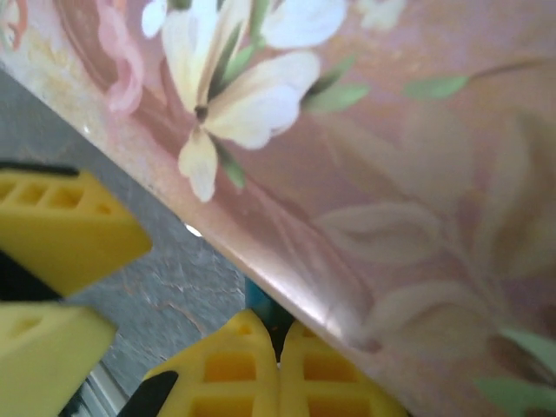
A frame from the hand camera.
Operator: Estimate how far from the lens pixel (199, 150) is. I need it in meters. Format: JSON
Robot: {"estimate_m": 0.060}
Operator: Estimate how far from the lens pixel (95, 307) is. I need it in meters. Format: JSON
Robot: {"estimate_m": 0.281}
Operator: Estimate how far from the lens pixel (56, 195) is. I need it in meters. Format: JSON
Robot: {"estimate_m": 0.118}
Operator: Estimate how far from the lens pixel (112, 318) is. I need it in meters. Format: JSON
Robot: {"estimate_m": 0.265}
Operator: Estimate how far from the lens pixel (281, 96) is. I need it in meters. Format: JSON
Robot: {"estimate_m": 0.051}
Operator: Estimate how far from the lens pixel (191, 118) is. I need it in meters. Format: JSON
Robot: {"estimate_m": 0.060}
